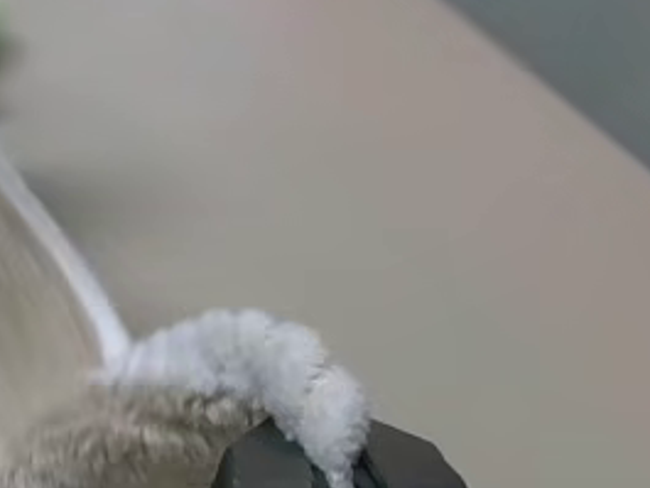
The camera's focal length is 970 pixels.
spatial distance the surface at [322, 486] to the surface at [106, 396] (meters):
0.041
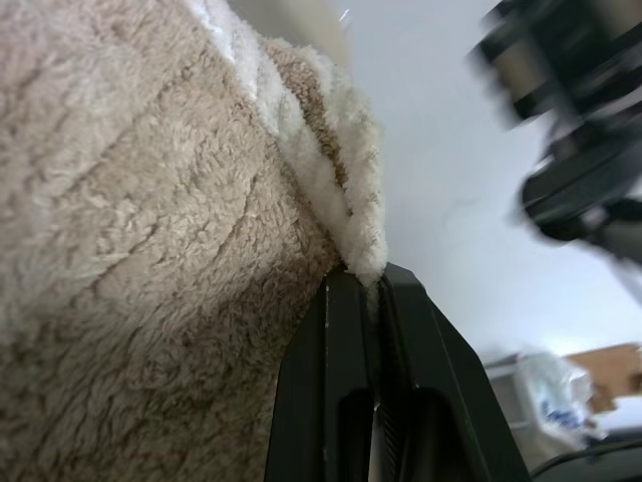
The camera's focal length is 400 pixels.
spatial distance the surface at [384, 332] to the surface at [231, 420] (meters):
0.035
